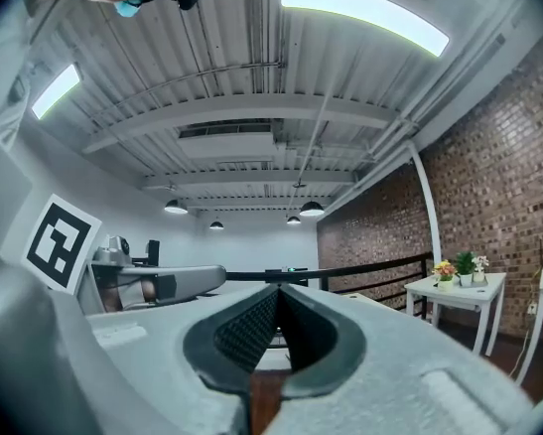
depth excess of pixel (200, 255) over pixel (141, 188) - 1.81 m
depth to pixel (203, 270) - 0.14 m
pixel (398, 299) to pixel (287, 113) dist - 3.29 m
pixel (300, 107) vs pixel (398, 299) farther - Pixel (398, 299)
point-to-point distance pixel (305, 72)–pixel (141, 188) - 4.41 m
pixel (287, 113) depth - 1.49 m
pixel (305, 72) camera distance - 1.20 m
